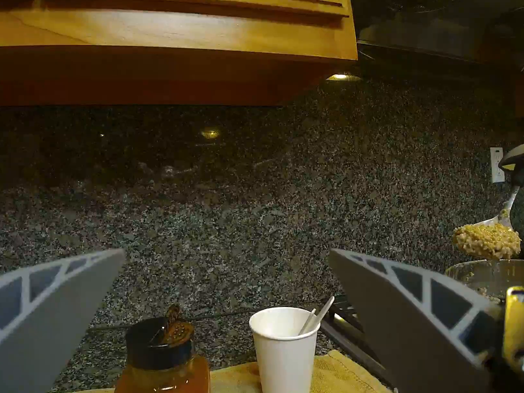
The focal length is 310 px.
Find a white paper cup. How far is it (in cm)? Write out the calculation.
Pixel: (284, 351)
Edges: (258, 363), (314, 353)
Size in the image = √((314 - 258)² + (363 - 353)²) = 57 px
Real size ≈ 6.8 cm
Depth = focal length · real size / size in the image = 310 · 6.8 / 57 = 37.0 cm
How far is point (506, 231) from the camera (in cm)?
30.4
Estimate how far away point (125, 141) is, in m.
0.63
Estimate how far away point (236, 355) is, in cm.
49.7
